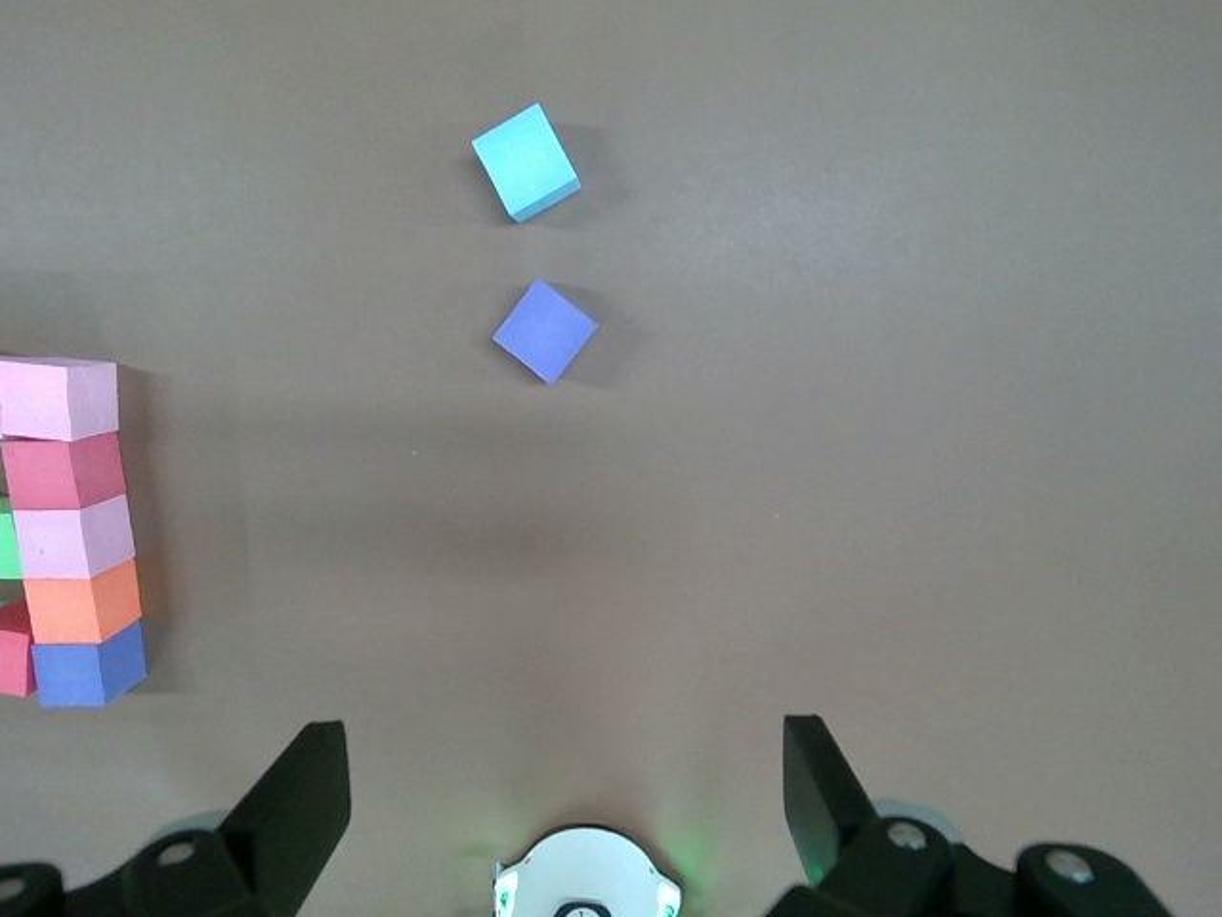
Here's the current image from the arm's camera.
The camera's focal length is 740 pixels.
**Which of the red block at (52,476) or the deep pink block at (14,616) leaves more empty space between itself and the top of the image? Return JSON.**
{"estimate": "the deep pink block"}

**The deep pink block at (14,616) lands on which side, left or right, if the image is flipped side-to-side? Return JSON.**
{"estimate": "right"}

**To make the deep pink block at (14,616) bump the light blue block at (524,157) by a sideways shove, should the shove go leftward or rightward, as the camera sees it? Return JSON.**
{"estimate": "rightward"}

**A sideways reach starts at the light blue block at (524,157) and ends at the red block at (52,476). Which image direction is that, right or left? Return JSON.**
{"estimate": "left"}

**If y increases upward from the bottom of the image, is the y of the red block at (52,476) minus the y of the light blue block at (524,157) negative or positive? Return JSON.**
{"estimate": "negative"}

